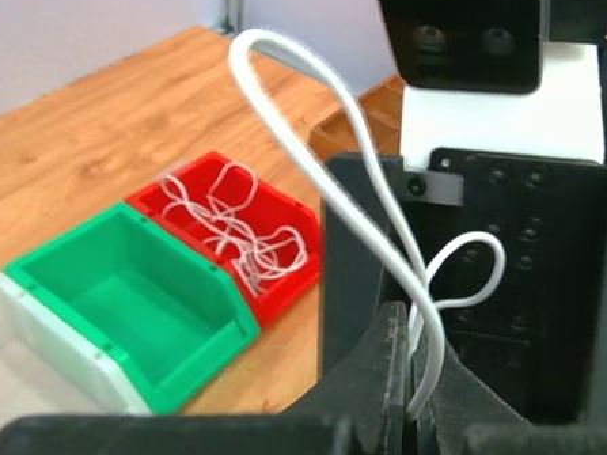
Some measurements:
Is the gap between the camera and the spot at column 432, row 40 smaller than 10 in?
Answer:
yes
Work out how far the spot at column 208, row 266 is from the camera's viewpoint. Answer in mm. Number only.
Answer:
555
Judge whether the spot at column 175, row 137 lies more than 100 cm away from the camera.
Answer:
no
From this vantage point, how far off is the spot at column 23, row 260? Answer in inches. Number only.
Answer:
21.3
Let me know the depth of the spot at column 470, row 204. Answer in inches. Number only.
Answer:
6.2
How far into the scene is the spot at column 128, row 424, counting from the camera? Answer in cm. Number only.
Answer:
3.7
